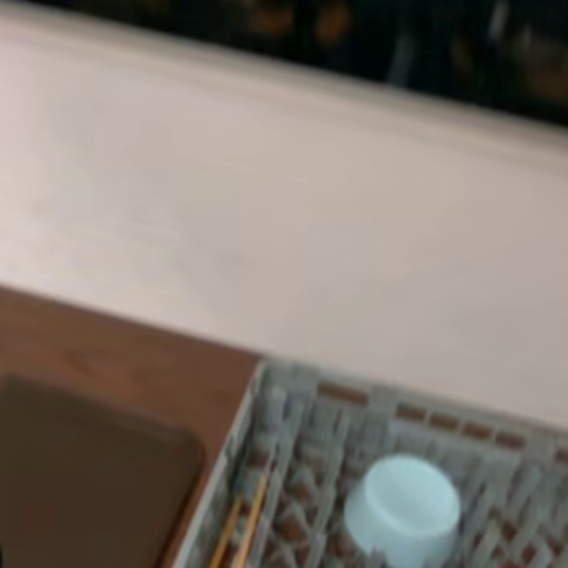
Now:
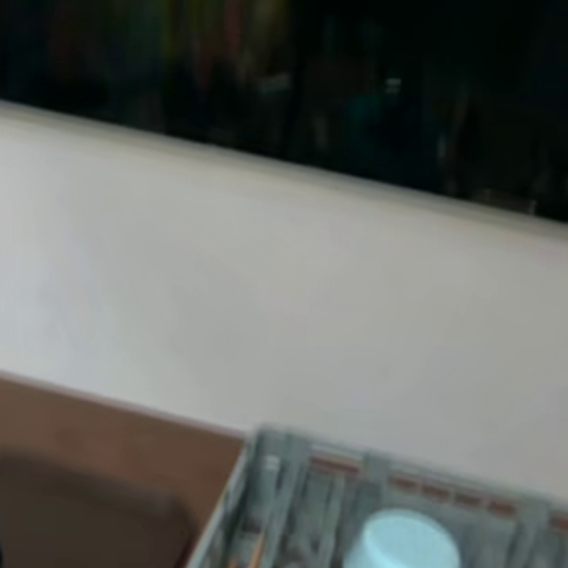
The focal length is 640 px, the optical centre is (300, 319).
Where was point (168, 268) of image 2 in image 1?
[167, 183]
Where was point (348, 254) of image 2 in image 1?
[362, 172]
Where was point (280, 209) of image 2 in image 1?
[286, 121]
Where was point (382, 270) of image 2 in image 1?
[398, 189]
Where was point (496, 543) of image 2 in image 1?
[500, 476]
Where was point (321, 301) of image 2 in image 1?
[332, 221]
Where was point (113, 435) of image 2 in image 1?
[121, 354]
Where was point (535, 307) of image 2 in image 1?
[564, 232]
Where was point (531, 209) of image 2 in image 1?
out of view
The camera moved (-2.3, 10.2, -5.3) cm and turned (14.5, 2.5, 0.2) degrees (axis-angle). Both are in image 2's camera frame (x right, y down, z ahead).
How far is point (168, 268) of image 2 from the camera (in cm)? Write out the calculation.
Match in image 1: (167, 183)
Lens distortion: small
Without the rotation = (167, 183) rotated by (-14.5, -2.5, -0.2) degrees = (140, 347)
Disparity in y = 347 − 268 = 79 px
Pixels from centre = 347 − 319 = 28 px
Depth = (focal length × move down − pixels from centre × move ahead) / disparity = (640 × 10.2 − 28 × (-5.3)) / 79 = (6528 − (-148.4)) / 79 = 6676.4 / 79 = 84.5 cm
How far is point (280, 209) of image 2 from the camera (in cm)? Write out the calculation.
Match in image 1: (286, 121)
Lens distortion: small
Without the rotation = (286, 121) rotated by (-14.5, -2.5, -0.2) degrees = (259, 289)
Disparity in y = 289 − 209 = 80 px
Pixels from centre = 289 − 319 = -30 px
Depth = (focal length × move down − pixels from centre × move ahead) / disparity = (640 × 10.2 − (-30) × (-5.3)) / 80 = (6528 − 159) / 80 = 6369 / 80 = 79.6 cm
